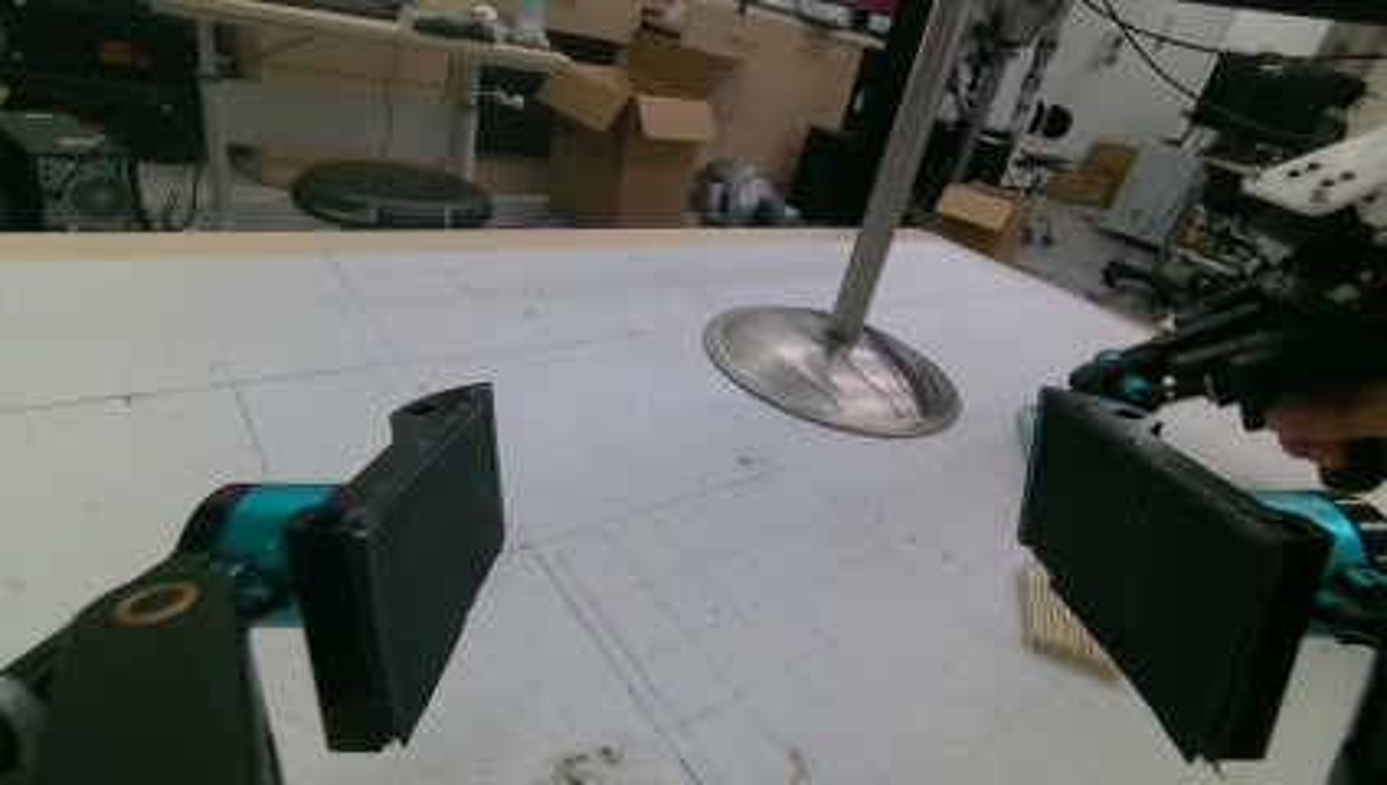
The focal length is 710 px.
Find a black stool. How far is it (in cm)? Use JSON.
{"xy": [364, 194], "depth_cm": 109.4}
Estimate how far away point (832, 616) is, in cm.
23.5
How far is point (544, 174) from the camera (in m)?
2.675
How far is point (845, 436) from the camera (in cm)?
34.0
